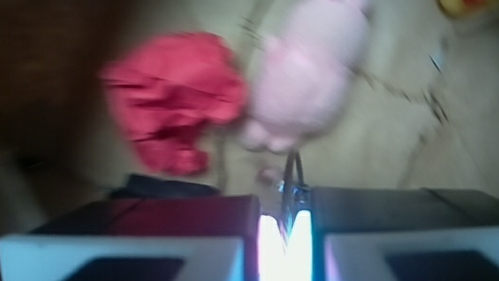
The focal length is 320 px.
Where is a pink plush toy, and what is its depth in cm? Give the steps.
Pixel: (301, 86)
Opposite edges: (282, 32), (360, 58)
Apparent size = √((360 − 282)² + (58 − 32)²) = 82 px
True size ≈ 3.5 cm
Depth = focal length × true size ÷ apparent size = 320 × 3.5 ÷ 82 = 13.7 cm
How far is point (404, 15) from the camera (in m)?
0.163
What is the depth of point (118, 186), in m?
0.163
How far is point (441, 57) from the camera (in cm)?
16.0
